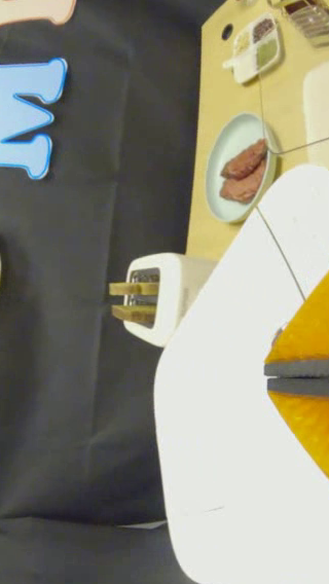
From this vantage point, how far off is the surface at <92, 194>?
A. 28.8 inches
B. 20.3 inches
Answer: A
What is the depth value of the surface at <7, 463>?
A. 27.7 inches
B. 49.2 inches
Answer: A
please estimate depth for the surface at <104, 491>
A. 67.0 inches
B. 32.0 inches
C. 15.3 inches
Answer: B
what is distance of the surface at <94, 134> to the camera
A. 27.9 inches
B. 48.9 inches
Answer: A
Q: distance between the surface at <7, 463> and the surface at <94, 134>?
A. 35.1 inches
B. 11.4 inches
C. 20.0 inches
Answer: A
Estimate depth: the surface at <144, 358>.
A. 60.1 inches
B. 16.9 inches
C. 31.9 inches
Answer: C
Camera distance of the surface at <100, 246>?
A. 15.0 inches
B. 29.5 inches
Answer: B
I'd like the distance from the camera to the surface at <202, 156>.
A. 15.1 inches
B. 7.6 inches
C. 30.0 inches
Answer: C
